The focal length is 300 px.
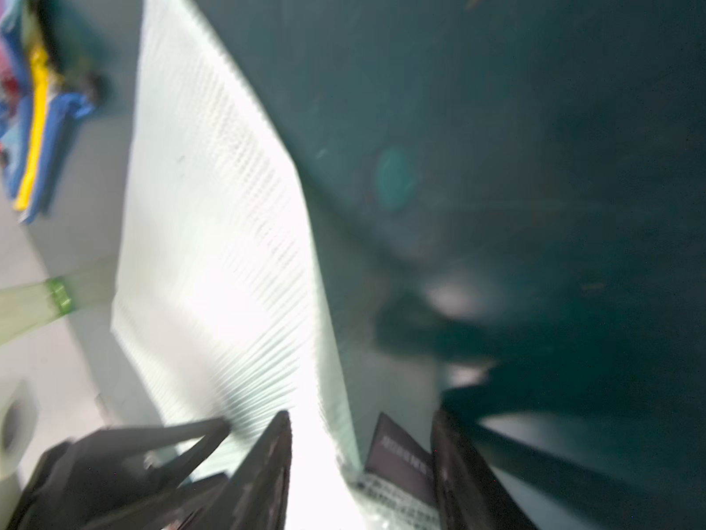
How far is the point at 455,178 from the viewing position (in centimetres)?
7.1

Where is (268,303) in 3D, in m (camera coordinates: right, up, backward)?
(-0.036, -0.015, -0.126)

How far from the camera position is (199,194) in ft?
0.425

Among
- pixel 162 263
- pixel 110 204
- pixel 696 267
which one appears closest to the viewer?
pixel 696 267

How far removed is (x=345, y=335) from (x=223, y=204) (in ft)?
0.230

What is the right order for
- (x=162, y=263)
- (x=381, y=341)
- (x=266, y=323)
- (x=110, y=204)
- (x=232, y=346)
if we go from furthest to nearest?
(x=110, y=204) > (x=162, y=263) > (x=232, y=346) > (x=266, y=323) > (x=381, y=341)

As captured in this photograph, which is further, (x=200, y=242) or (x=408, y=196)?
(x=200, y=242)

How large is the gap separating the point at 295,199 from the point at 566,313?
7.9cm

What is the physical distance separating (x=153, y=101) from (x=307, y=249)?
10.1cm

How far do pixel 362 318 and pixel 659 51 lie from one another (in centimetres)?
8.7

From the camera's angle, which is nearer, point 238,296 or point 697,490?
point 697,490

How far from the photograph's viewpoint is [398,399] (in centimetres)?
10.5

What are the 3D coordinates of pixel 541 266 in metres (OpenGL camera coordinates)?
(0.042, 0.000, -0.066)

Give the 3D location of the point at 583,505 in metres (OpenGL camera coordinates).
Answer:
(0.059, -0.058, -0.078)

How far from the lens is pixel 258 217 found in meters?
0.111

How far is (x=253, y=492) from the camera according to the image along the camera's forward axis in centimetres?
6.3

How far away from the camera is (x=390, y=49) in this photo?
71 mm

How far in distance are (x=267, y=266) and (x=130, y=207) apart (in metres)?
0.134

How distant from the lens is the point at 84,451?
0.146 metres

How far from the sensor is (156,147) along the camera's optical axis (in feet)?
0.464

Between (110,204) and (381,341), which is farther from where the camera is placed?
(110,204)

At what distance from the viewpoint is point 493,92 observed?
0.062 m

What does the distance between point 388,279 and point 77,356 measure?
794 millimetres
